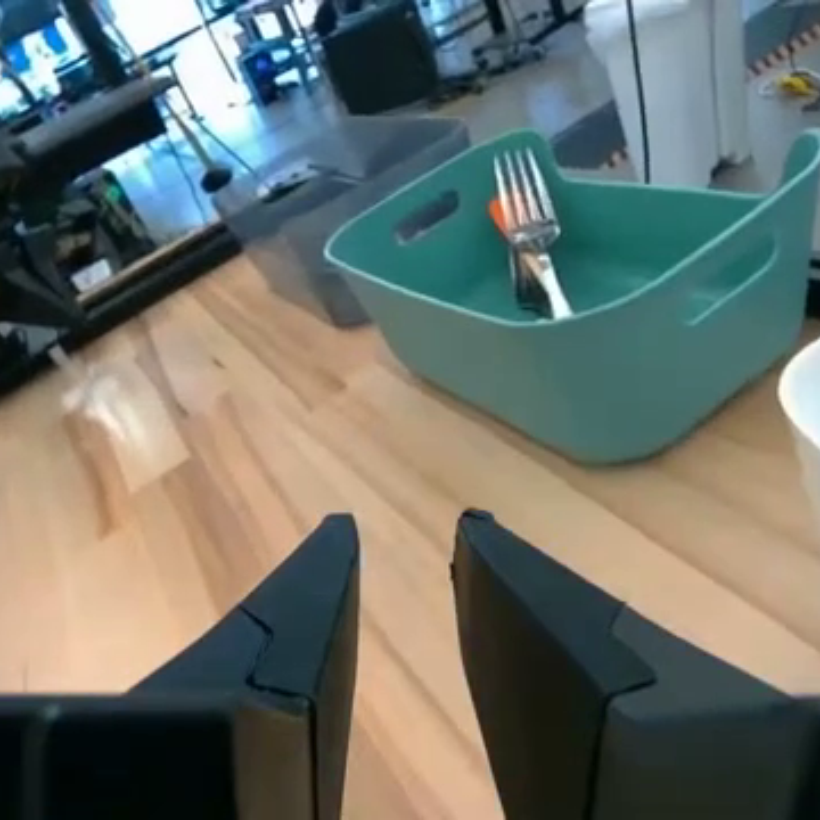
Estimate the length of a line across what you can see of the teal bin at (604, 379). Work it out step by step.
Real span ~ 18.7 cm
Opposite edges: (358, 298), (805, 298)
Span in the image = 805 - 358 = 447 px
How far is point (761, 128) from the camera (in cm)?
239.0
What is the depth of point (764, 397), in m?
0.29
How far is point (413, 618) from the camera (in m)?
0.27
